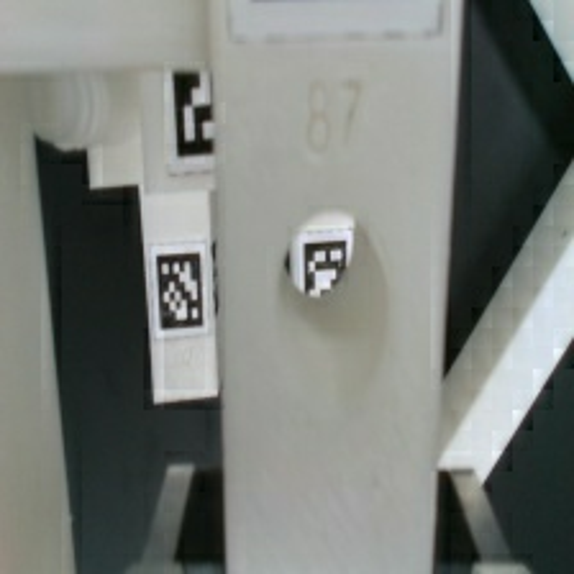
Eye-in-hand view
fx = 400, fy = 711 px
Q1. gripper aperture needed for the small tagged block near (180, 272)?
A1. about 2.6 cm

Q2. Say the depth of the small tagged block near (180, 272).
A2. about 18.6 cm

